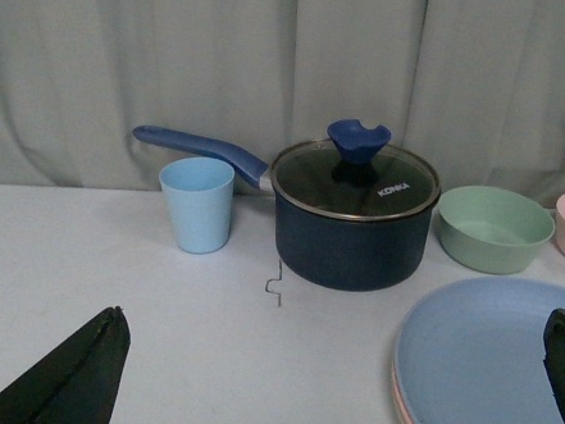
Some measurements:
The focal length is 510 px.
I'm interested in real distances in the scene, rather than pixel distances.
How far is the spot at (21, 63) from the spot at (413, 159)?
43.9 cm
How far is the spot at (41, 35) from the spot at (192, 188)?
22.5 cm
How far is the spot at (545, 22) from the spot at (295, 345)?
40.0 cm
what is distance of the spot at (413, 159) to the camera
53.9 cm
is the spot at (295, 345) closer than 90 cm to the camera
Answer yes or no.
yes
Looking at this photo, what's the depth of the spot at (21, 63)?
55.5 cm
